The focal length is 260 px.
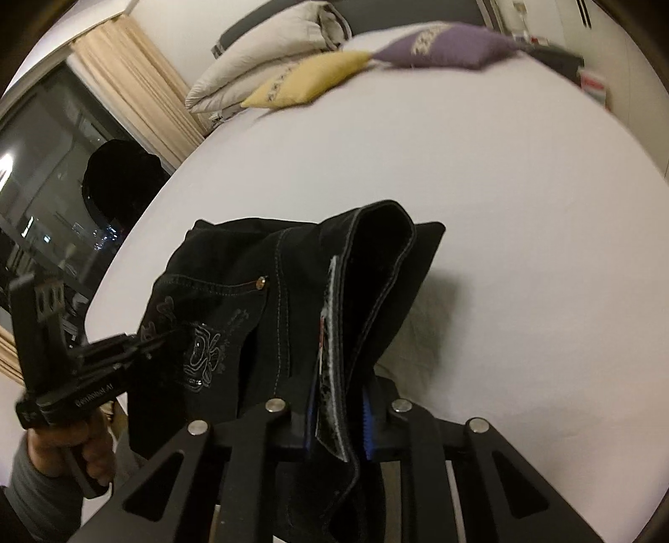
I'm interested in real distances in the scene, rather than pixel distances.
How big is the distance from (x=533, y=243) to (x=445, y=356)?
0.403ft

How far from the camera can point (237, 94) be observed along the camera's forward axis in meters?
1.313

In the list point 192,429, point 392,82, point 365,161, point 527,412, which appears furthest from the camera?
point 392,82

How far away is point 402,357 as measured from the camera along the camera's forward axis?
0.168 m

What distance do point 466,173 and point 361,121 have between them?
0.272 m

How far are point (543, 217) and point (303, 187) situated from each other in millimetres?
303

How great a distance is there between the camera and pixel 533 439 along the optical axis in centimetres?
9.8

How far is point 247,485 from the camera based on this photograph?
1.69 inches

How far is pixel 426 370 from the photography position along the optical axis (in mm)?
156

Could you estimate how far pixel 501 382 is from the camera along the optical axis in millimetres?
129

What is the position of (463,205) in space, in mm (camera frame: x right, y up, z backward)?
(123, 65, -223)

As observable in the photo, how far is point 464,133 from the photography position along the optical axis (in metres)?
0.294

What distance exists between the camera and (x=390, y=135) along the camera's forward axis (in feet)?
1.172

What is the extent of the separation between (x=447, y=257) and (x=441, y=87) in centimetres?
47.8

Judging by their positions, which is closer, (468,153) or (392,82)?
(468,153)

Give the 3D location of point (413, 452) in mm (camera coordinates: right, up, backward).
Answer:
(21, -48, -54)

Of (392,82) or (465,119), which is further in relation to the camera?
(392,82)

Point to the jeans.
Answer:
(427, 229)
